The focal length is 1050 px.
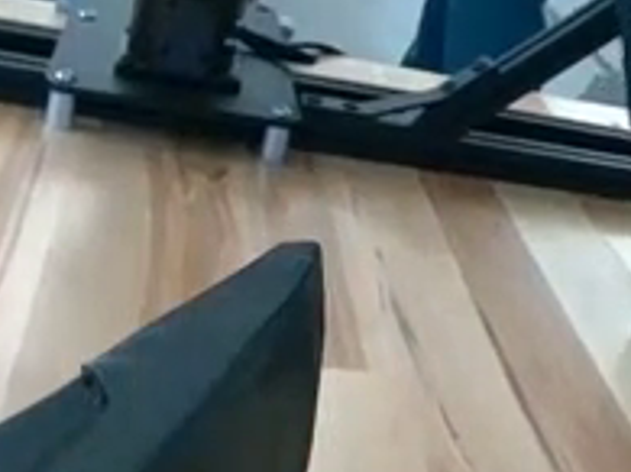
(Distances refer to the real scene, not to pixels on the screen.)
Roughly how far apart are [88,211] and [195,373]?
1.310 ft

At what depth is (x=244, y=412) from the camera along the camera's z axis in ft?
0.266

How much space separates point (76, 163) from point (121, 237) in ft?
0.236

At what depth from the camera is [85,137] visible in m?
0.536

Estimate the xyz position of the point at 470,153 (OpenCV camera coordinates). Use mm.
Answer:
(89, -47, 589)

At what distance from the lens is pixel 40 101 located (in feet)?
1.805

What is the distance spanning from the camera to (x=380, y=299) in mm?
449

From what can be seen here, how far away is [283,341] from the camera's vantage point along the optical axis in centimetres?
8.9

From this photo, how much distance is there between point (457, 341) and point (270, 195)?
13.4 cm

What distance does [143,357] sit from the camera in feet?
0.267

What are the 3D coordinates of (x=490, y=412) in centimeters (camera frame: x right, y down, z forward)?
(6.5, 6.4, 38.8)

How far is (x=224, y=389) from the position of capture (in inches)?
3.02

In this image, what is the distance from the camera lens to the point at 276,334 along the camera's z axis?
88mm

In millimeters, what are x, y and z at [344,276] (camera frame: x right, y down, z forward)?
(14, 17, 461)

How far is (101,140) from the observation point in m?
0.536
